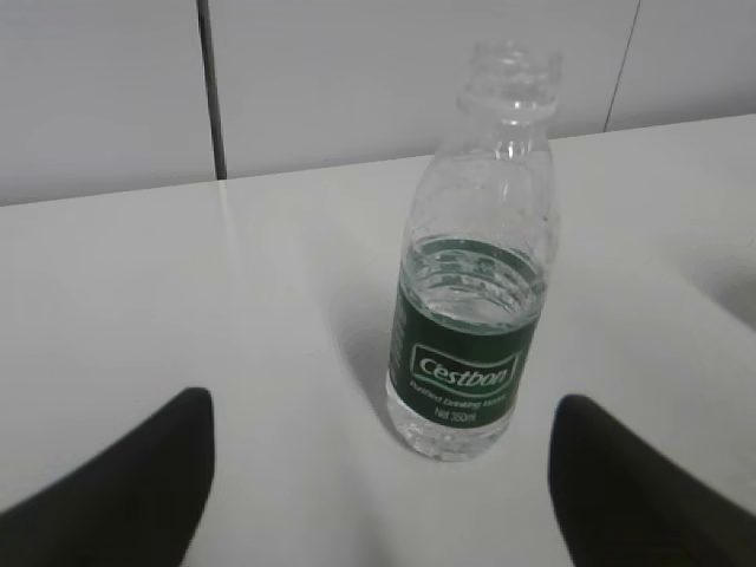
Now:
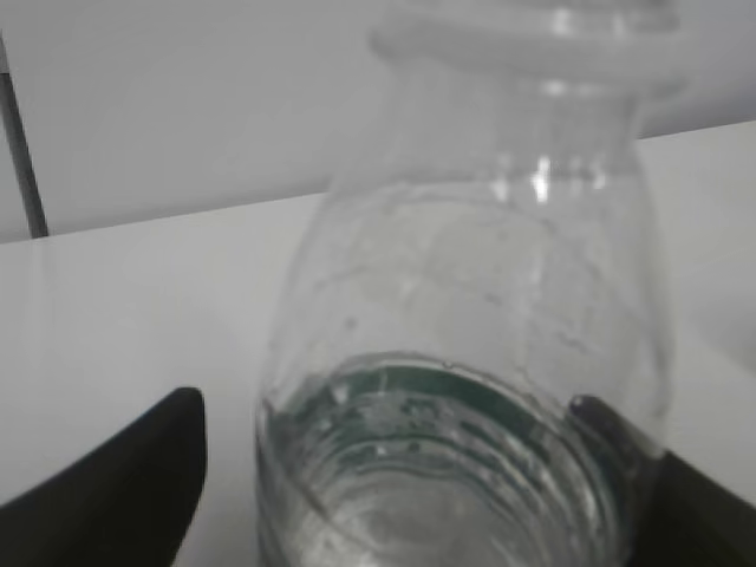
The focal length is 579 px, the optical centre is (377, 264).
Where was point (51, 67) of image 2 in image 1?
[237, 66]
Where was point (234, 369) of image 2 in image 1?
[353, 260]
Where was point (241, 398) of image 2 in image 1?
[358, 275]
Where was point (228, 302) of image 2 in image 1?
[346, 223]
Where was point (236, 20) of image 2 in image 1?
[355, 31]
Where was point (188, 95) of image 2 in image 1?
[320, 83]
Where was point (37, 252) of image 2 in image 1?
[223, 188]
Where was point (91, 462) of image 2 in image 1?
on the gripper
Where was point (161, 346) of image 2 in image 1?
[308, 245]
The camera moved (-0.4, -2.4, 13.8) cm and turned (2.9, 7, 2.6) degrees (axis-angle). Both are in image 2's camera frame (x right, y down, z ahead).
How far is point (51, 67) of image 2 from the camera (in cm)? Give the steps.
Same point in image 1: (237, 66)
Lens distortion: small
Without the rotation = (237, 66) rotated by (-2.9, -7, -2.6) degrees = (154, 100)
Parallax in x = 154 − 51 = 103 px
Pixels from centre = 154 − 377 = -223 px
Depth = (focal length × move right − pixels from centre × move ahead) ÷ parallax = (579 × (-0.4) − (-223) × 13.8) ÷ 103 = (-231.6 − (-3077.4)) ÷ 103 = 2845.8 ÷ 103 = 27.6 cm
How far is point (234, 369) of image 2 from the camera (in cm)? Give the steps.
Same point in image 1: (353, 260)
Lens distortion: small
Without the rotation = (353, 260) rotated by (-2.9, -7, -2.6) degrees = (282, 292)
Parallax in y = 292 − 369 = -77 px
Pixels from centre = 292 − 264 = 28 px
Depth = (focal length × move down − pixels from centre × move ahead) ÷ parallax = (579 × (-2.4) − 28 × 13.8) ÷ (-77) = (-1389.6 − 386.4) ÷ (-77) = -1776 ÷ (-77) = 23.1 cm
